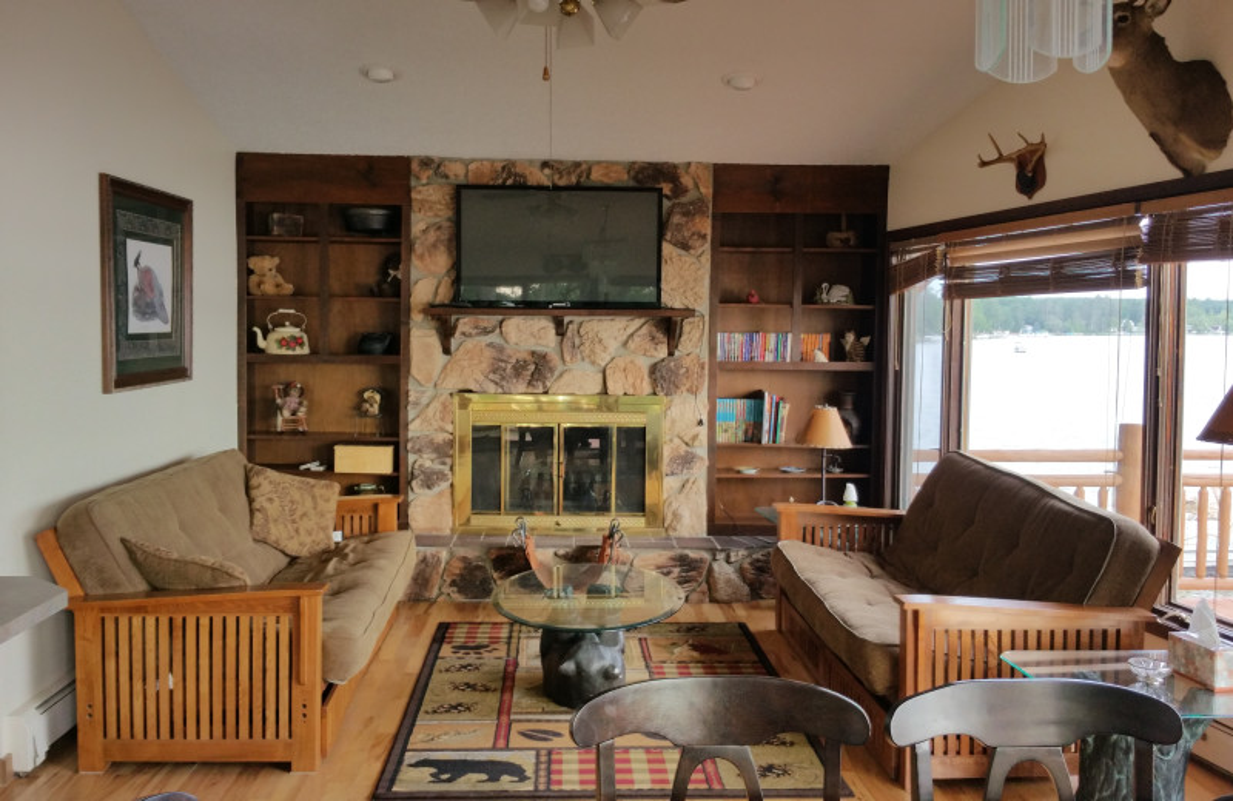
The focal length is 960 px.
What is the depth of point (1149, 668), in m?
2.477
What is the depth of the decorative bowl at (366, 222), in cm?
543.8
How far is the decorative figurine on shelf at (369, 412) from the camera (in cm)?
563.7
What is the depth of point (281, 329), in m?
5.418
